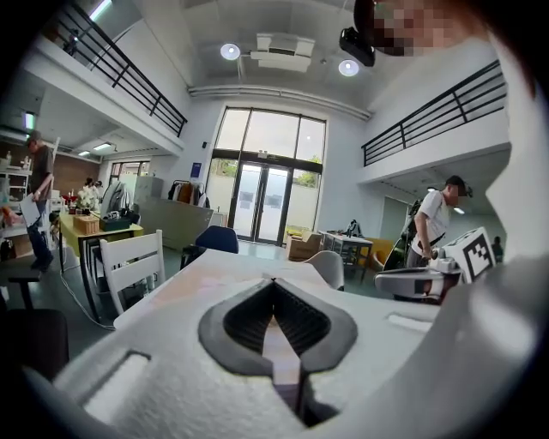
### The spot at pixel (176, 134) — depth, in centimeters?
311.5 centimeters.

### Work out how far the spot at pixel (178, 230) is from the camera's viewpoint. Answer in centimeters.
247.4 centimeters.

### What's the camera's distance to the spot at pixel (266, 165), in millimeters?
3827 millimeters.

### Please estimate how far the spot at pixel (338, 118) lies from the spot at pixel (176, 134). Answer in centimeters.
536.5 centimeters.

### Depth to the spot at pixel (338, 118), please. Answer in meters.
3.539 meters.

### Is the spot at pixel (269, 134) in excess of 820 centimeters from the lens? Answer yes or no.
No.

